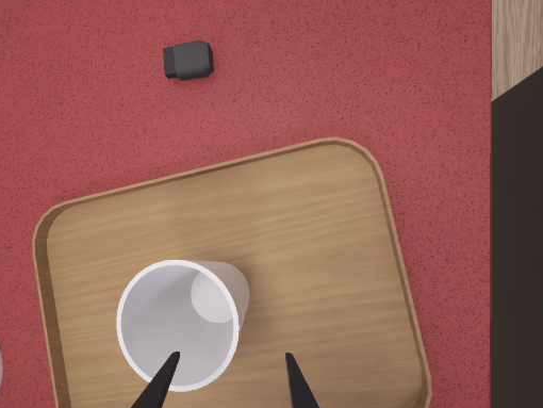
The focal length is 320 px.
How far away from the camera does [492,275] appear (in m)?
0.802

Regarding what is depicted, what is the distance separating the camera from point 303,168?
10.63 inches

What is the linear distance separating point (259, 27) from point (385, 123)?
0.137 metres

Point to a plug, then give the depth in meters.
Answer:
(188, 61), 0.273 meters

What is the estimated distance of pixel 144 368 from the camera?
0.191 meters

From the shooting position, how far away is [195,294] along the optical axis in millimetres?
272

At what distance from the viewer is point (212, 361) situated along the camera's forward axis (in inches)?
7.96

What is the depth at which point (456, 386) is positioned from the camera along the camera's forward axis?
0.813 ft

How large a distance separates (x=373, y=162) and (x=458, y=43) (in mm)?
118

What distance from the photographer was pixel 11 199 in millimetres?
309

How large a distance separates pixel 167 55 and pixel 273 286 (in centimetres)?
21.6

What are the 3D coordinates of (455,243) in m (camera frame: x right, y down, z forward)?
(0.141, 0.031, 0.254)

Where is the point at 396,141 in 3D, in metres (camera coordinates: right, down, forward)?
(0.100, -0.050, 0.265)

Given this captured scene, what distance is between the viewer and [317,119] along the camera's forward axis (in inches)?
10.78

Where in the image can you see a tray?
(300, 302)

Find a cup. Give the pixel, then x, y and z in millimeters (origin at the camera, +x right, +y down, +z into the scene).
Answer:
(183, 320), at (-69, 91, 250)
